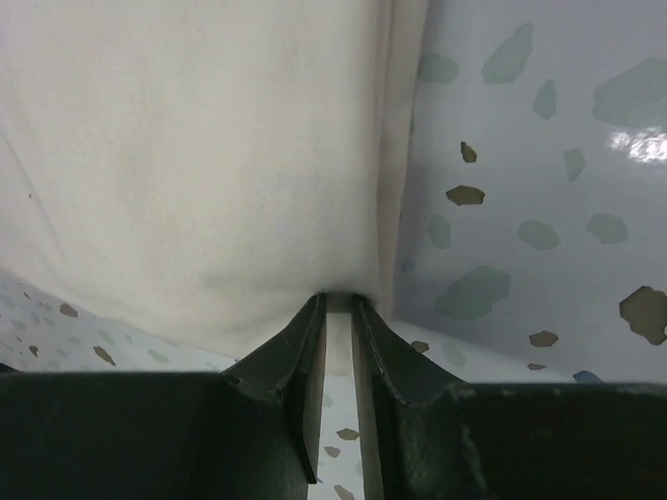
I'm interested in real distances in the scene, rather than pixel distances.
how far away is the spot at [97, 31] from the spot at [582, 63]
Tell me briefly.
approx 131 mm
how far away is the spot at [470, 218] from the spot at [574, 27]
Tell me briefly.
approx 52 mm
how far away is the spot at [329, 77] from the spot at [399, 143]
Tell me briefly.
approx 26 mm
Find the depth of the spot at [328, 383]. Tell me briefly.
189 mm.
